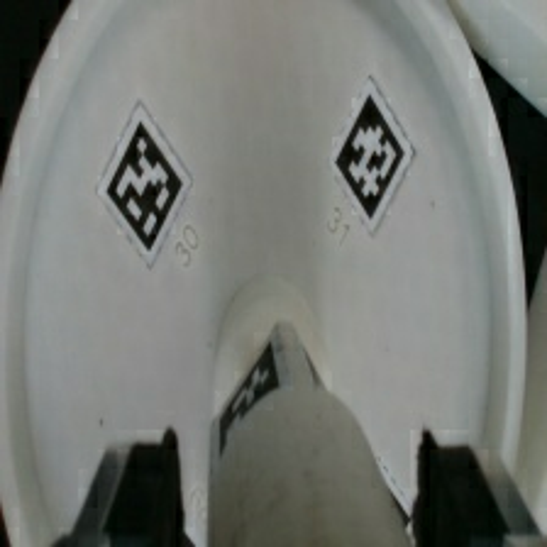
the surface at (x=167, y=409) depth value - 16cm
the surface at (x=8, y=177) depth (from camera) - 13cm
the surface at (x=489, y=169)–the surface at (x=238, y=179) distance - 10cm
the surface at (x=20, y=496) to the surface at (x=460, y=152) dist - 19cm
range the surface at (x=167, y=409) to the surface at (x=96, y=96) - 7cm
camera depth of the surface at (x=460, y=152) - 16cm
